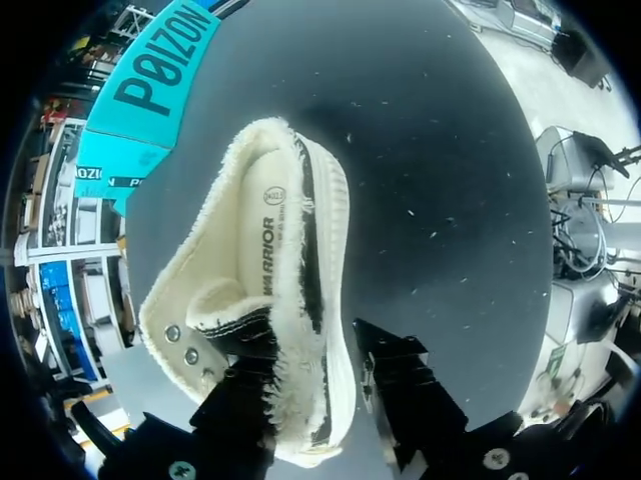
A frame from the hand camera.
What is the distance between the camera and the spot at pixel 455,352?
Roughly 111mm.
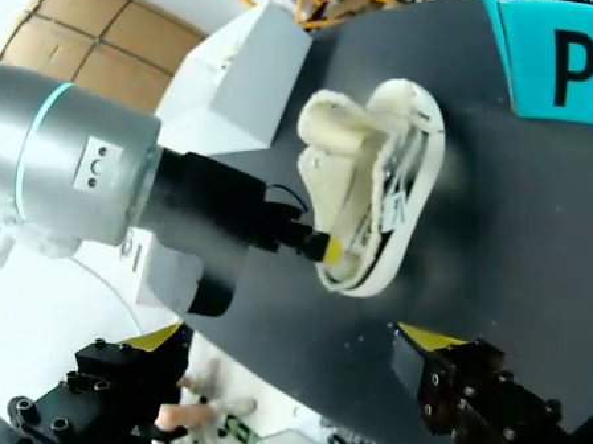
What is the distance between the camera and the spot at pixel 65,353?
Roughly 1114mm.
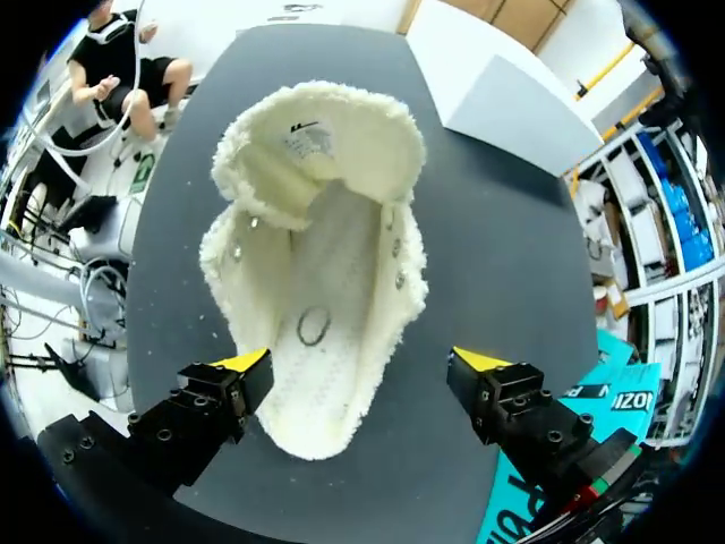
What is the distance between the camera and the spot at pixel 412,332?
Roughly 197mm.
